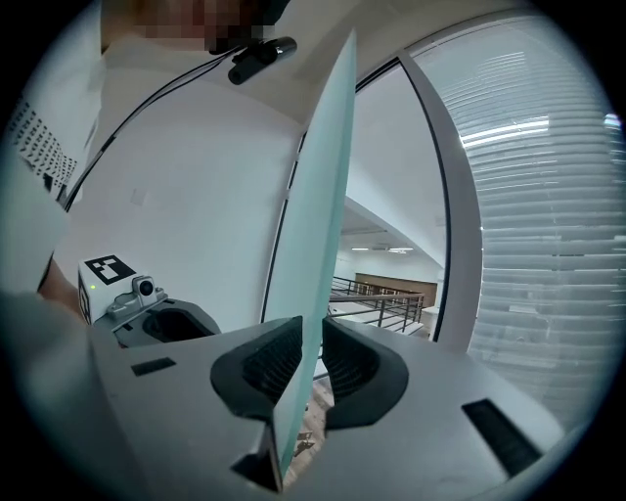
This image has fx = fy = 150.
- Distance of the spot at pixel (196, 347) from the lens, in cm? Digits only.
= 5.1
